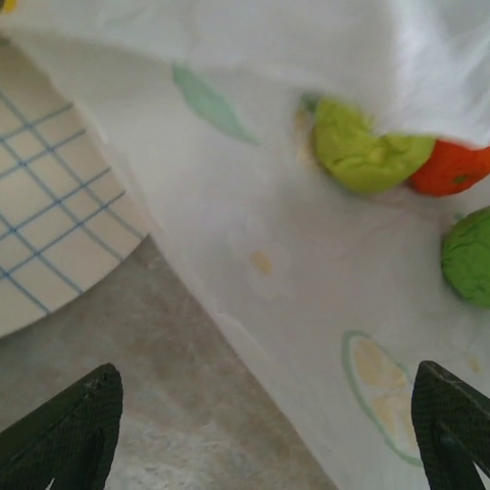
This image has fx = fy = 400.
To move the view from the orange fruit @ (456,166) over to the pale green fruit @ (371,155), should the camera pan right or left? Left.
Which direction, right or left, do you sweep the orange fruit @ (456,166) to get it closer to the gripper, as the camera sees it? Left.
